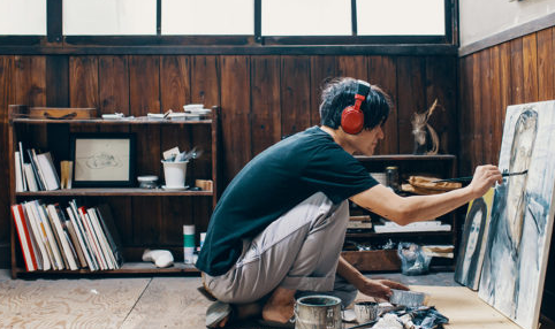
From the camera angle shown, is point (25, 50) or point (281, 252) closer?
point (281, 252)

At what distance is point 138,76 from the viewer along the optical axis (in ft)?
13.3

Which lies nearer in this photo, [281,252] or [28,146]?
[281,252]

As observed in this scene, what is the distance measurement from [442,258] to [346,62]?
1266mm

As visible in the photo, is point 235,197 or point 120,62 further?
point 120,62

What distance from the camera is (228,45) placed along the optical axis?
13.3 feet

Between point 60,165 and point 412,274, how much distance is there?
6.84 ft

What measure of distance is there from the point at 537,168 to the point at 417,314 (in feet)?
2.45

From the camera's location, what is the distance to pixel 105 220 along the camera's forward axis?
397cm

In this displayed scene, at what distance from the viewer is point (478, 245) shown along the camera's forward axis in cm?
319

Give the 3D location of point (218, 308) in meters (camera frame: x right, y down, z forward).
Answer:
(-0.23, 0.57, 2.73)

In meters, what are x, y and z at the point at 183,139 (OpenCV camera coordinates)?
(-0.55, -0.15, 4.05)

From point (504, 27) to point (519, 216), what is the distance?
105 centimetres

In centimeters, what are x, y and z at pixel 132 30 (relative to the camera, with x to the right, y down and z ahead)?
(-85, -79, 409)

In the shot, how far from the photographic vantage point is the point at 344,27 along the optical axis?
4079 mm

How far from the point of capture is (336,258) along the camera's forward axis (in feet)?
8.81

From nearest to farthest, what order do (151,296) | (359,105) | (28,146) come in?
(359,105) < (151,296) < (28,146)

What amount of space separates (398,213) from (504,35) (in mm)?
1273

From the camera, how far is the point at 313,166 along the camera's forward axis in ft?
8.27

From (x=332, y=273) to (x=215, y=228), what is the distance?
1.60 ft

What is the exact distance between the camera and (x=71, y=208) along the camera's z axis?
373cm

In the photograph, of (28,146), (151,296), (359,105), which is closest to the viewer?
(359,105)

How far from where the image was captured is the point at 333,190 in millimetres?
2511
